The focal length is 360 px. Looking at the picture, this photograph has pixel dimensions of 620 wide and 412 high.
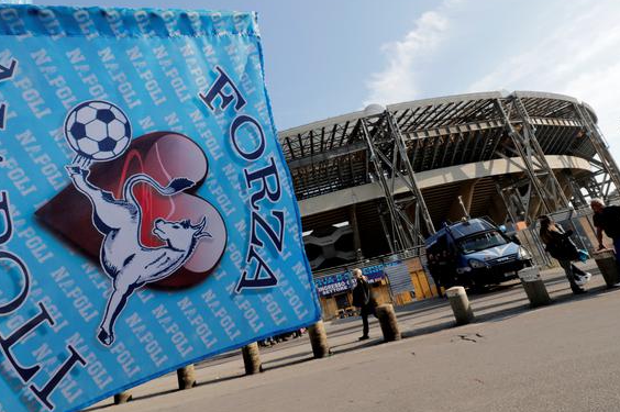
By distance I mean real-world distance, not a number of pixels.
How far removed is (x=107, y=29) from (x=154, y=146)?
62 centimetres

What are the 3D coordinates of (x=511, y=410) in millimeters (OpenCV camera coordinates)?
(1467, 1499, 2759)

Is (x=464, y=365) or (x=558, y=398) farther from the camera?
(x=464, y=365)

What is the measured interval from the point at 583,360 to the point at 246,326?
3467 mm

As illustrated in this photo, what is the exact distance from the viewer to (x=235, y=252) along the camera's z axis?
169cm

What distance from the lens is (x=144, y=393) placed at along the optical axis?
8.24 metres

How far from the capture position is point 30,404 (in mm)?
1250

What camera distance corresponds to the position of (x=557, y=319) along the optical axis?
5.45 m

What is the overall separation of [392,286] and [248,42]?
18.1m

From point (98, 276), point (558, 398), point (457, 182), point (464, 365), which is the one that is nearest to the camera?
point (98, 276)

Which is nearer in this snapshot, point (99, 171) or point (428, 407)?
point (99, 171)

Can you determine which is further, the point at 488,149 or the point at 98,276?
the point at 488,149

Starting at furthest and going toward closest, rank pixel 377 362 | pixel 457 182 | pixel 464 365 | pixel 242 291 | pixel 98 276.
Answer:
pixel 457 182, pixel 377 362, pixel 464 365, pixel 242 291, pixel 98 276

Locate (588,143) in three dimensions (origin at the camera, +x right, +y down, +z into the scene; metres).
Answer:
(29.38, -6.70, 40.16)

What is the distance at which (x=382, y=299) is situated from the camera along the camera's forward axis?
18.9 meters

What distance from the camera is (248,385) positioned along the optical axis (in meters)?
6.26

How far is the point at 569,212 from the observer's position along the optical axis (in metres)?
17.1

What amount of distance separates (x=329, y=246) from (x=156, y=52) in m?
35.0

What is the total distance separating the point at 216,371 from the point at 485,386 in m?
7.81

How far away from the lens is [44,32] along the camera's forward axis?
4.90 ft

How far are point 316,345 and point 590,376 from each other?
508 cm

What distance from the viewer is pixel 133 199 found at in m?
1.51

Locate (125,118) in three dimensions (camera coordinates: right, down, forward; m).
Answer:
(-0.86, -0.41, 1.58)
